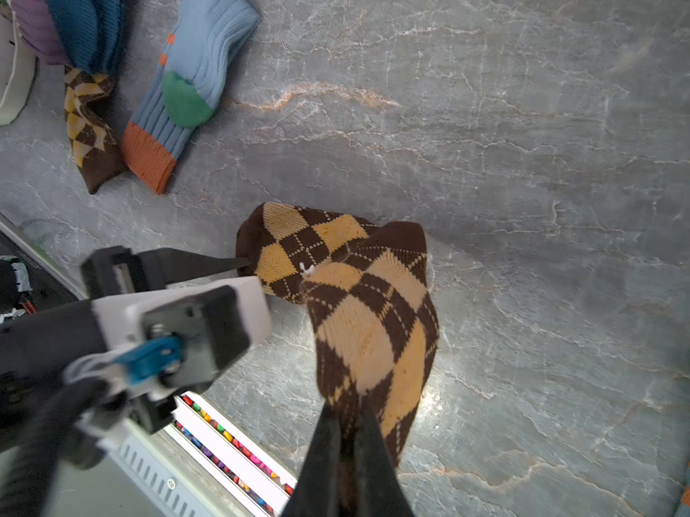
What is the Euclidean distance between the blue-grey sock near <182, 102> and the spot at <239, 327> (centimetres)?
22 centimetres
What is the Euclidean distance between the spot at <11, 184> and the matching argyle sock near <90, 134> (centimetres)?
17 centimetres
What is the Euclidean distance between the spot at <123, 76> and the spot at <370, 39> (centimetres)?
27 centimetres
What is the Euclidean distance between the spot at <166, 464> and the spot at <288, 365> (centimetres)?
18 centimetres
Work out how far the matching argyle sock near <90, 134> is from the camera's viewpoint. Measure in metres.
0.29 metres
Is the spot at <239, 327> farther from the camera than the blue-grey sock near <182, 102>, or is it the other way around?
the blue-grey sock near <182, 102>
